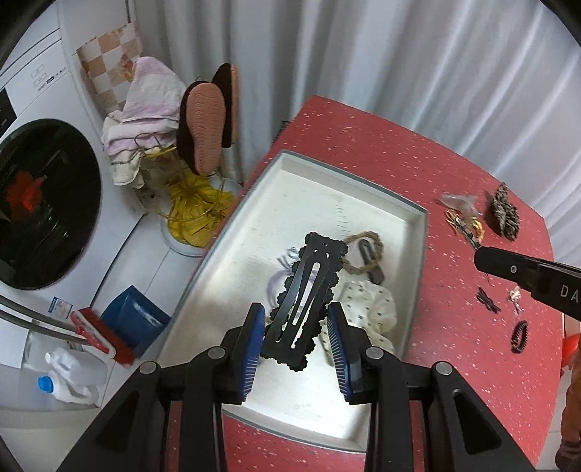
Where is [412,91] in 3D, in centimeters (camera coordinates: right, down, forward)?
(27.6, -33.7, 40.3)

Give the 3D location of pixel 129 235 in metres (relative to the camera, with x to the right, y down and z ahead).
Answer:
(-0.681, -0.013, 0.809)

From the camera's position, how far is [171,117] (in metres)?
0.443

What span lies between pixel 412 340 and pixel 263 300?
0.161 meters

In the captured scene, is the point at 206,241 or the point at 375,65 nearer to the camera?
the point at 375,65

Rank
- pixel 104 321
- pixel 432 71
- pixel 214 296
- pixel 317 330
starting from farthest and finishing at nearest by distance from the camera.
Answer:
pixel 104 321, pixel 432 71, pixel 214 296, pixel 317 330

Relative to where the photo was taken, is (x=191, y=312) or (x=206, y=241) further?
(x=206, y=241)

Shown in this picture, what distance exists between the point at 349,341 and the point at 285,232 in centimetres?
17.6

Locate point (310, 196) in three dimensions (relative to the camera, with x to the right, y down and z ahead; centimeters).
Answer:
(2.4, -4.8, 27.7)

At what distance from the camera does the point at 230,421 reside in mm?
152

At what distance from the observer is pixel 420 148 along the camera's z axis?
0.363 m

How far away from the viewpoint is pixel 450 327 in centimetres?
20.6

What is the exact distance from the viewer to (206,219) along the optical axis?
0.824 m

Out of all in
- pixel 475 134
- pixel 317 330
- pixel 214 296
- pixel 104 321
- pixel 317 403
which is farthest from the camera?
pixel 104 321

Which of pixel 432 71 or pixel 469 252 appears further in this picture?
pixel 432 71

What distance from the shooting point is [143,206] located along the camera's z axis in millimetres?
816

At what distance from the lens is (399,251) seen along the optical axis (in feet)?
0.815

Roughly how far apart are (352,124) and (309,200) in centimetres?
20.7

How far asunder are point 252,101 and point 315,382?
67.5cm

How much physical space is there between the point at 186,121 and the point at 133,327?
0.689 metres

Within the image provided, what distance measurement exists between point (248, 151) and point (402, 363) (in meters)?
0.795

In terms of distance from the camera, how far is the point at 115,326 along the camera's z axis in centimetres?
60.8

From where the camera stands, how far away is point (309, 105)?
1.296ft
